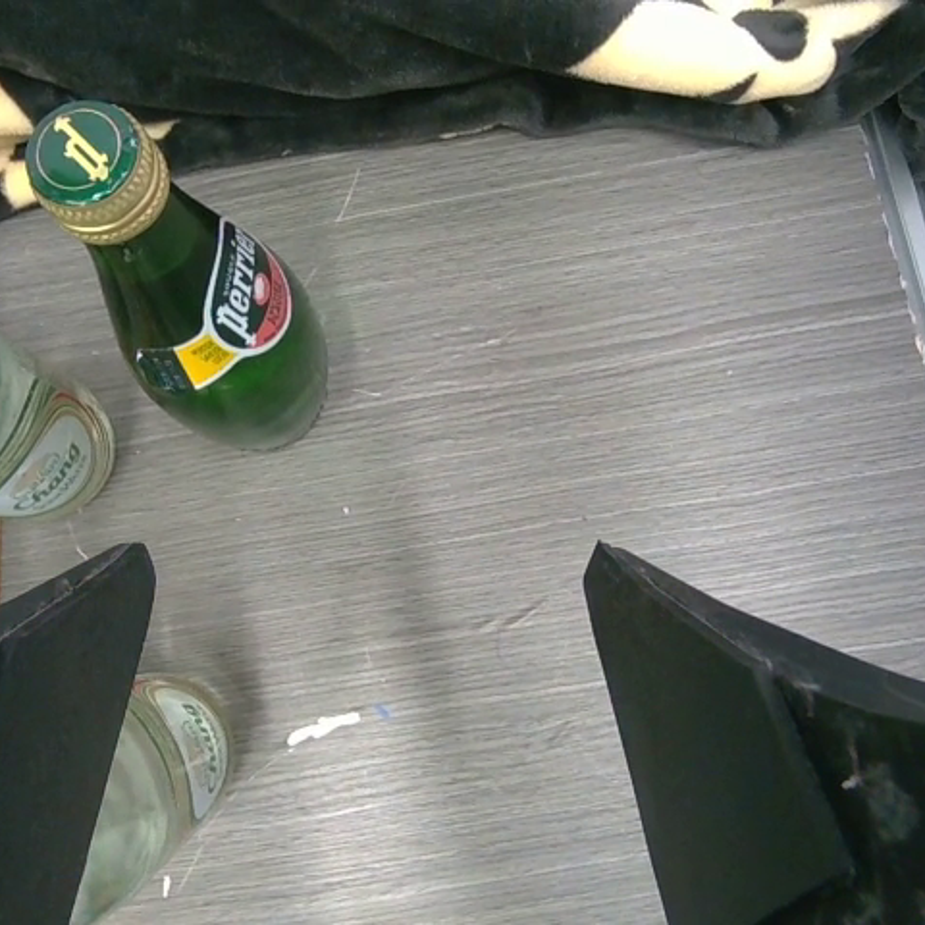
The green-and-gold cap near <99, 172> lies to the gripper's left.
In the gripper's forward direction, the gap from the tips to the bottle near <218, 332> measures 8.8 centimetres.
Moving straight along its axis, the tool tip reaches the level of the green-and-gold cap near <99, 172> after 6.6 centimetres.
Relative to my fingers, the bottle near <218, 332> is on my left.
